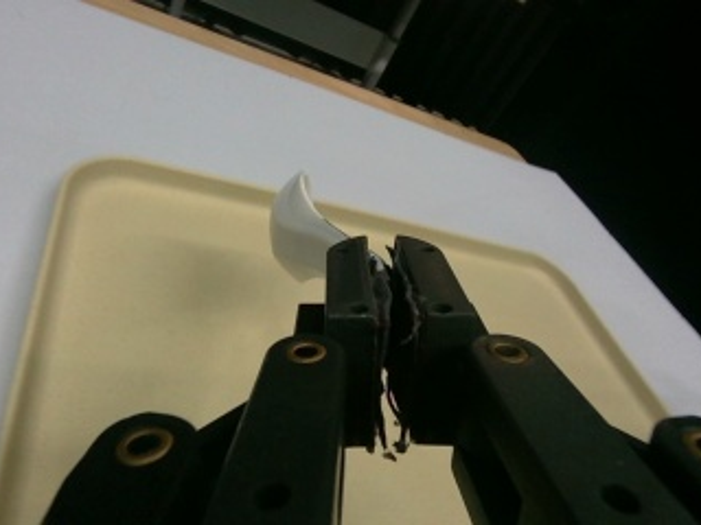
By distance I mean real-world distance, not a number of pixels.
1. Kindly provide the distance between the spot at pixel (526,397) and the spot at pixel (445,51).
253.0 cm
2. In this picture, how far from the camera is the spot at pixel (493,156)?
59.6 cm
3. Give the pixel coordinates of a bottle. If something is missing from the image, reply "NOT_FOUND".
NOT_FOUND
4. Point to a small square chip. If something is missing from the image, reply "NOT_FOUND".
NOT_FOUND
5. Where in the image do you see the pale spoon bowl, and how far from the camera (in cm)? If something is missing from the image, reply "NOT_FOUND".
(301,224), 16.5 cm
